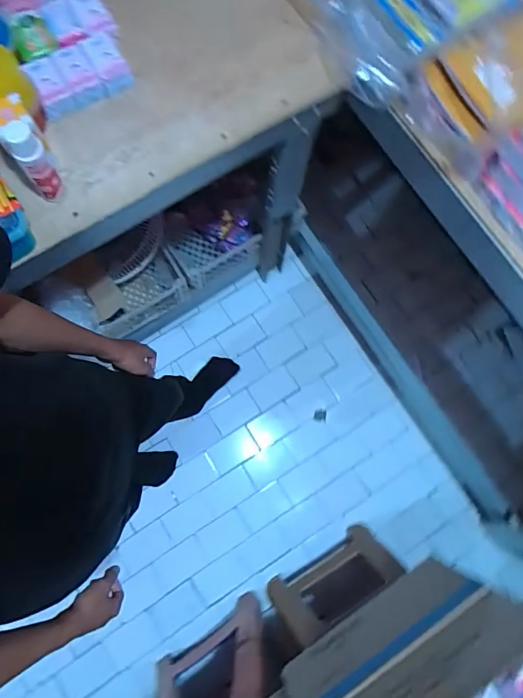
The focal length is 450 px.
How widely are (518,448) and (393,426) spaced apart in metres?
0.385

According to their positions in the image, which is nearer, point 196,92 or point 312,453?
point 196,92

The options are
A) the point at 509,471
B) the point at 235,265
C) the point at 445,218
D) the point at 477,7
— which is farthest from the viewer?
the point at 509,471

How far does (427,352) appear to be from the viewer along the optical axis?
5.124ft

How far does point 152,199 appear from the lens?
28.40 inches

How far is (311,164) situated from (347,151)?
0.417 ft

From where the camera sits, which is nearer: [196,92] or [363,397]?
[196,92]

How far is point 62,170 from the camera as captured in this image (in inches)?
26.72

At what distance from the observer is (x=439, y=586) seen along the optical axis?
85.3cm

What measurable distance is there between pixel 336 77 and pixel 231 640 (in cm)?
141.3

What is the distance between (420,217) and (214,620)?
4.656ft

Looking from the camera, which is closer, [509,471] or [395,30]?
[395,30]

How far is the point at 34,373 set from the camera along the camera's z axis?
1.329 feet

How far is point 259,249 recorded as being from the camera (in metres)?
1.335

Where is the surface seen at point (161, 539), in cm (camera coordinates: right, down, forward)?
(-30.1, 57.2, 131.5)

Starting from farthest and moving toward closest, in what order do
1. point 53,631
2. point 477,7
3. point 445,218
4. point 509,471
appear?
point 509,471, point 445,218, point 477,7, point 53,631

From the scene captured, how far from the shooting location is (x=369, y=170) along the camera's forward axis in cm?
155.0

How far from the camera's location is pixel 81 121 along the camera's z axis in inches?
28.58

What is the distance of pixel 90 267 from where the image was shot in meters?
1.247

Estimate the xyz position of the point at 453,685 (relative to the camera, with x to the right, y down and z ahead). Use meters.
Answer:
(0.249, 0.439, 0.593)

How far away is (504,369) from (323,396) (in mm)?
573

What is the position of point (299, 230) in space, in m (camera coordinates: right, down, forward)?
(0.121, -0.380, 1.441)

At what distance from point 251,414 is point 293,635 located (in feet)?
2.009
